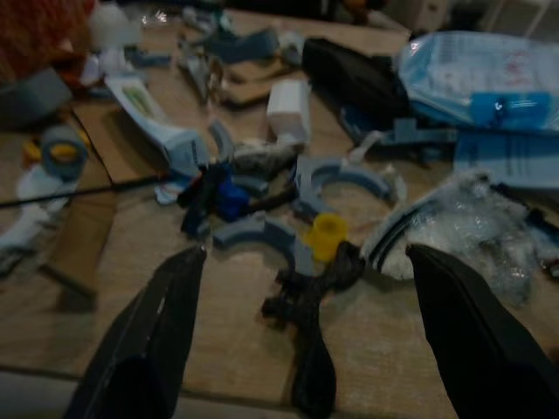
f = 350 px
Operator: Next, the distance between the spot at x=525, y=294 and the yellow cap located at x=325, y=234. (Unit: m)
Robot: I'd say 0.121 meters.
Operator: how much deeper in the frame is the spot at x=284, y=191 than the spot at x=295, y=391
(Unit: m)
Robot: The spot at x=284, y=191 is farther by 0.094 meters.
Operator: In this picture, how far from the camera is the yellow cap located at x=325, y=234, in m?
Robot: Roughly 0.218 meters from the viewpoint.
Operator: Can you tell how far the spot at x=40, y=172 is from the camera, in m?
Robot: 0.238 meters, roughly.
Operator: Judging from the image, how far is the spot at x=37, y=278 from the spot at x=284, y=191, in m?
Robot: The distance is about 0.151 meters.
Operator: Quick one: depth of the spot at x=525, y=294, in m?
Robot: Approximately 0.208 meters.
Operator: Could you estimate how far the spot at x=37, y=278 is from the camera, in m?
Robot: It's 0.187 meters away.
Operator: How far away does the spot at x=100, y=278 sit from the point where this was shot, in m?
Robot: Around 0.192 meters.
